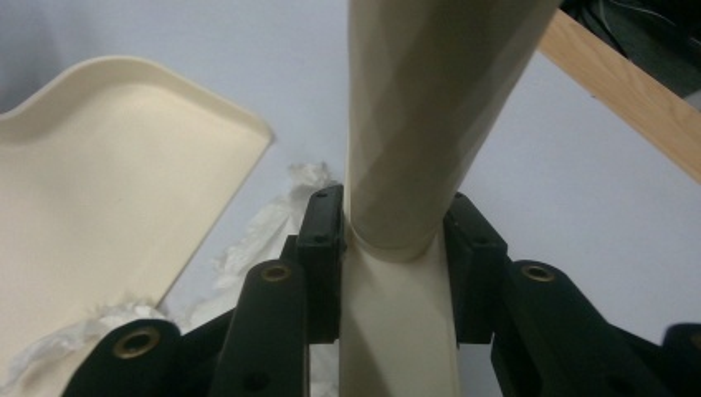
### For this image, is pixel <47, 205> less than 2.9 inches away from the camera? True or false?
False

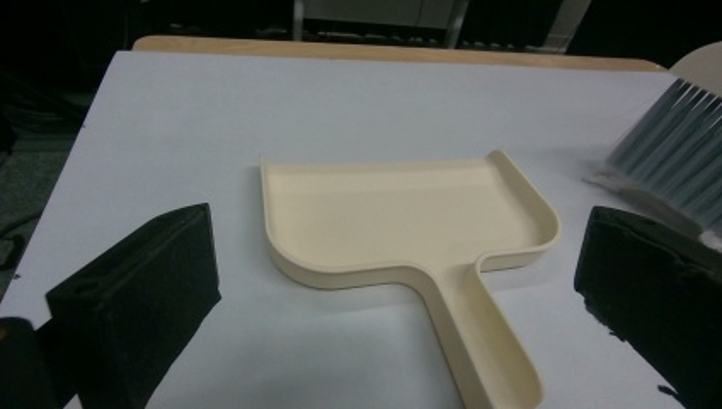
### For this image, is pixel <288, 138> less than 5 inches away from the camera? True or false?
False

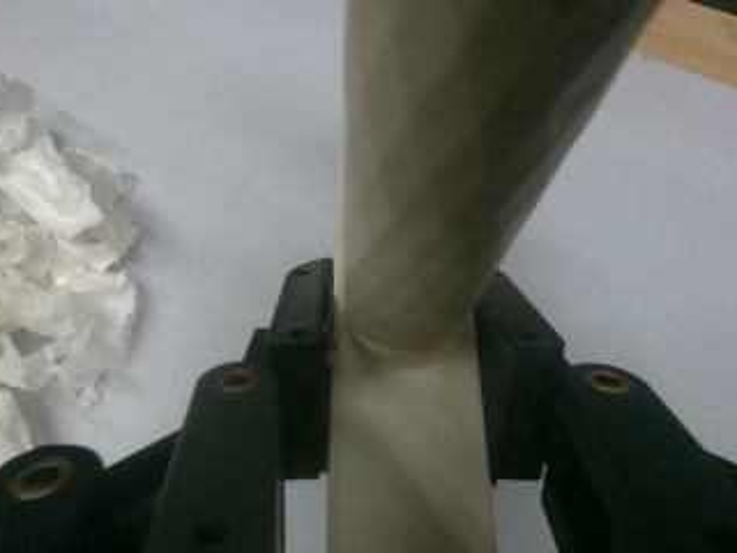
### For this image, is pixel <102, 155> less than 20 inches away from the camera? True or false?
True

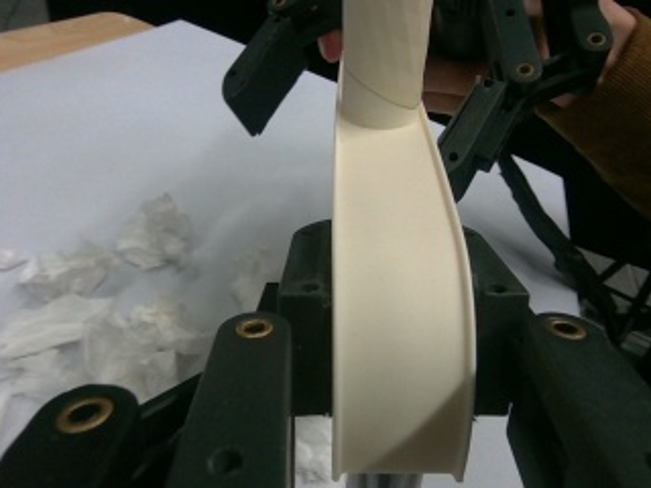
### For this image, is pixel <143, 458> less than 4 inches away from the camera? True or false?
True

